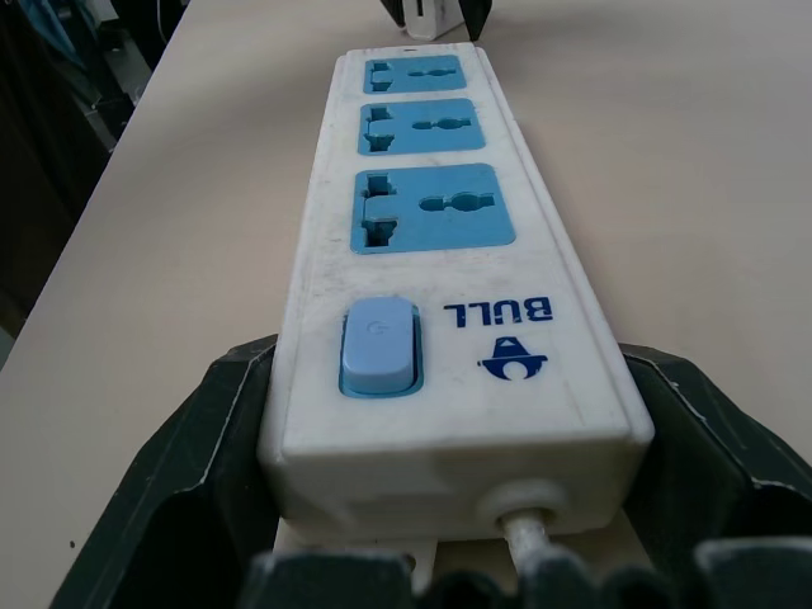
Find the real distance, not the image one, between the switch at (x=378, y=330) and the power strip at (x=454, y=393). 1.5 cm.
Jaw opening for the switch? 1.0 cm.
